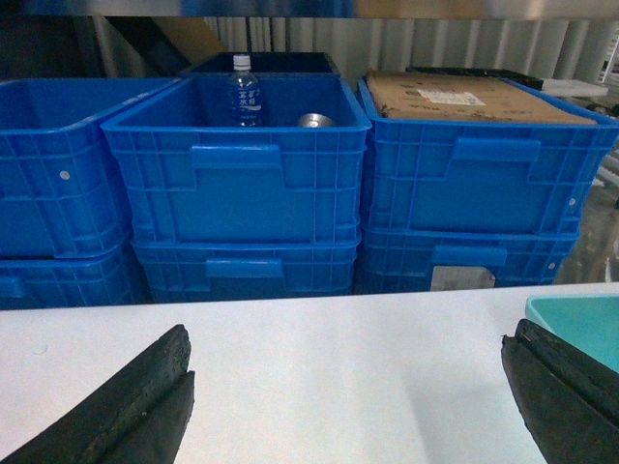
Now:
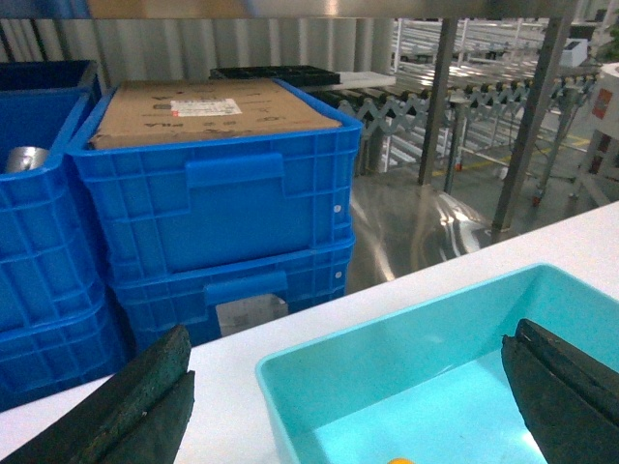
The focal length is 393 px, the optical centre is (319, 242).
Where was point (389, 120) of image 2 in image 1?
hidden
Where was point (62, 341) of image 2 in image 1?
[329, 260]
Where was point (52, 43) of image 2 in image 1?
[280, 39]
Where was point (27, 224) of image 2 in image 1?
[340, 166]
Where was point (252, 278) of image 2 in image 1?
[476, 249]
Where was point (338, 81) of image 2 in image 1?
[540, 88]
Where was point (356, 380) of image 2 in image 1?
[596, 345]
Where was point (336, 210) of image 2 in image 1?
[570, 203]
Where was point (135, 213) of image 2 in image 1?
[403, 173]
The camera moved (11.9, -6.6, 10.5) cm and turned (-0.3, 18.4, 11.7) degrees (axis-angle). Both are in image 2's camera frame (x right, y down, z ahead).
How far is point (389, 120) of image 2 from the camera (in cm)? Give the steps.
Match in image 1: hidden, so can't triangulate
Estimated depth ≈ 160.9 cm
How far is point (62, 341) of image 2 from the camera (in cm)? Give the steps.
Match in image 1: (329, 260)
Lens distortion: small
Without the rotation = (329, 260) rotated by (0.3, -18.4, -11.7) degrees = (204, 269)
Disparity in x = 204 - 62 = 142 px
Pixels from centre = 204 - 319 = -115 px
Depth = (focal length × move right - pixels from centre × move ahead) / disparity = (393 × 11.9 - (-115) × 10.5) / 142 = (4676.7 - (-1207.5)) / 142 = 5884.2 / 142 = 41.4 cm
